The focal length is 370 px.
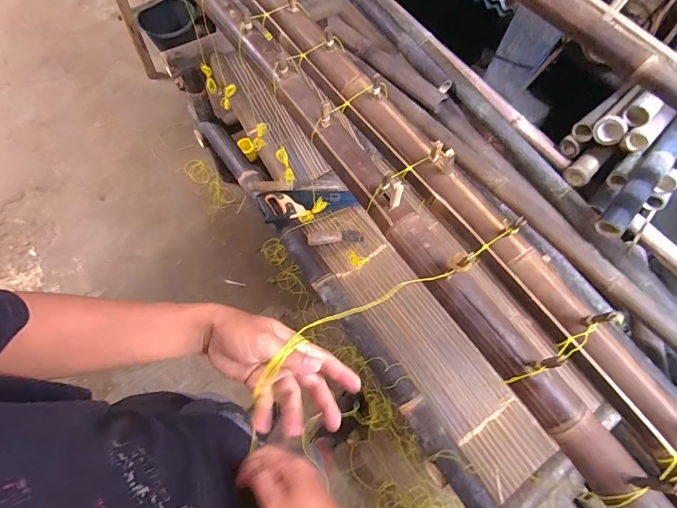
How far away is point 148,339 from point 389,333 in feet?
2.70

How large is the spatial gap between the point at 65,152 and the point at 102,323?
5.985ft

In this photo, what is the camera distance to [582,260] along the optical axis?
1.09 metres

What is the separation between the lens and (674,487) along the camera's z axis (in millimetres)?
447

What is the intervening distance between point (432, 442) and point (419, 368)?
195 mm

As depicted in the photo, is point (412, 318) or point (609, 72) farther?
point (609, 72)

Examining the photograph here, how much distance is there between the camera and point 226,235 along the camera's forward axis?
1.63m

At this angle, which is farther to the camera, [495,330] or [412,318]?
[412,318]

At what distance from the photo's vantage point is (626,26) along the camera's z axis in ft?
2.84

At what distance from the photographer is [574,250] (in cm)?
111.2

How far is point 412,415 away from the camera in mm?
1042

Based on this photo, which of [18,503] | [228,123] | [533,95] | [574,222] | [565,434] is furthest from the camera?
[533,95]

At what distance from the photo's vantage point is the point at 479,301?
0.59m

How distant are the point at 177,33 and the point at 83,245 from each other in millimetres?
1153

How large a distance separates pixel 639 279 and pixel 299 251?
1076 mm

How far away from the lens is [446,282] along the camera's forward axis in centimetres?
61.0

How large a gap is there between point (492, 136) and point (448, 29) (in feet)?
3.10

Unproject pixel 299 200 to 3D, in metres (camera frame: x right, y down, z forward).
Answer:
(-0.136, -0.190, 1.305)

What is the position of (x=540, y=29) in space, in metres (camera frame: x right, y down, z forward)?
(0.911, -1.015, 1.632)

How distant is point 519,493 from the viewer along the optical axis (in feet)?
3.19

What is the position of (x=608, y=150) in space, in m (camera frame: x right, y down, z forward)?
(0.977, -0.374, 1.307)

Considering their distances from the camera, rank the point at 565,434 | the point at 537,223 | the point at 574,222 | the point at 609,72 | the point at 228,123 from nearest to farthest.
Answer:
1. the point at 565,434
2. the point at 537,223
3. the point at 574,222
4. the point at 228,123
5. the point at 609,72

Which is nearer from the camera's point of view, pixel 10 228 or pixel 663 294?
pixel 663 294
